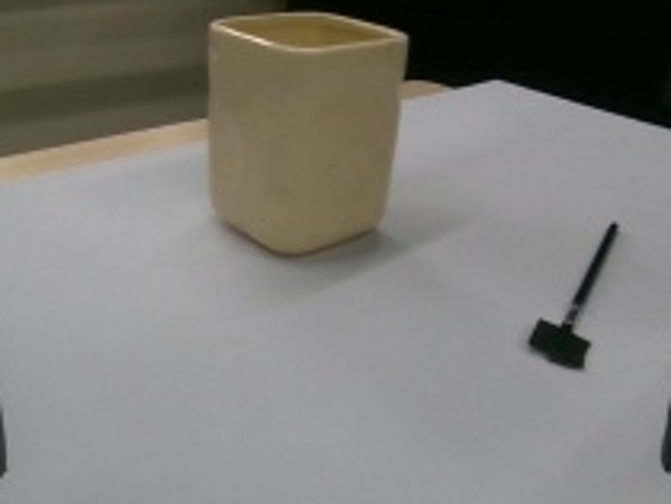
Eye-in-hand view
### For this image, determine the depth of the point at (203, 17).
175.9 cm

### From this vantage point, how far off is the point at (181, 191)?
44.4 cm

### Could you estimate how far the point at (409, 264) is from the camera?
38.1 cm

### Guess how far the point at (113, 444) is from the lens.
24.0 cm

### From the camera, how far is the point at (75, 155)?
53.7 cm

